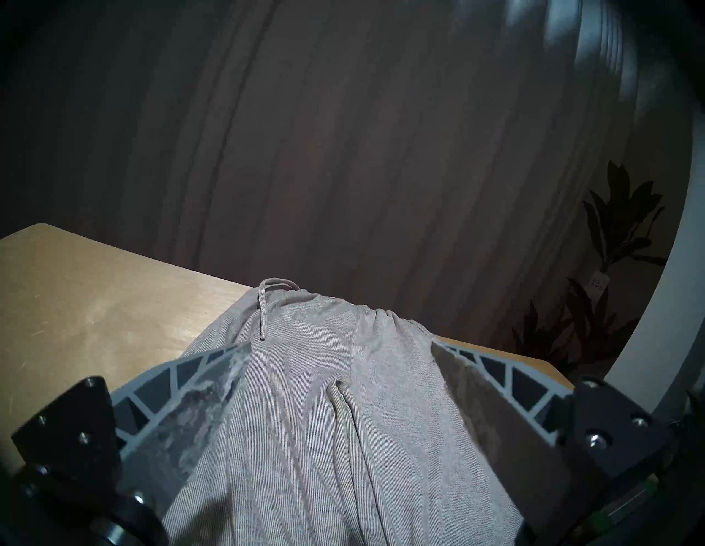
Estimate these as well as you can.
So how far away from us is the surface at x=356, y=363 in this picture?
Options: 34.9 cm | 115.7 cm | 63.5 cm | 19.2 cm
34.9 cm
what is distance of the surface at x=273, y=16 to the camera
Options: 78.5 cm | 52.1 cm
78.5 cm
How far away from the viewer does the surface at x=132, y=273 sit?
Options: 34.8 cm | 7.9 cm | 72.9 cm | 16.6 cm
34.8 cm
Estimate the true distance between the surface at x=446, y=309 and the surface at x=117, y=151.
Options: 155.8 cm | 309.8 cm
155.8 cm
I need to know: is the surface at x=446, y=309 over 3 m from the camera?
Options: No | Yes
No
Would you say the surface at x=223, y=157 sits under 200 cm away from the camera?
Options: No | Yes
Yes
